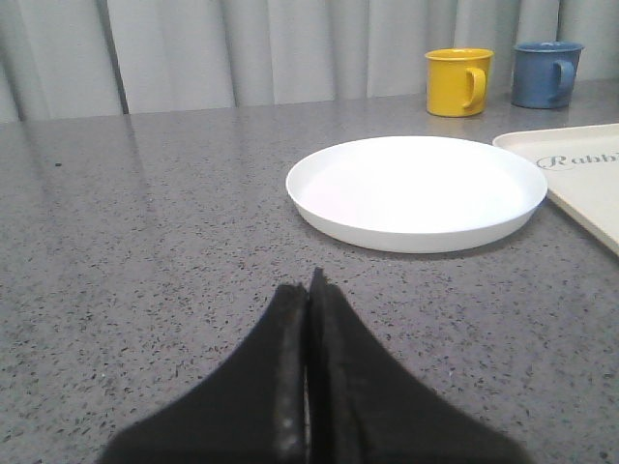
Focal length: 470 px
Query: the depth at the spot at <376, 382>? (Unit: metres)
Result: 0.072 metres.
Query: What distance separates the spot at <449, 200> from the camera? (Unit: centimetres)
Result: 35.7 centimetres.
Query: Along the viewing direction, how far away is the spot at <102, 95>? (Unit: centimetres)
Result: 66.8 centimetres.
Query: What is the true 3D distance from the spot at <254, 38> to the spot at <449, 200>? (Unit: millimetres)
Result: 416 millimetres.
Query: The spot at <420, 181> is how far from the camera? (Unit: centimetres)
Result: 39.2 centimetres.
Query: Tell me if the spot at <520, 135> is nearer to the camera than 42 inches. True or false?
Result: True.
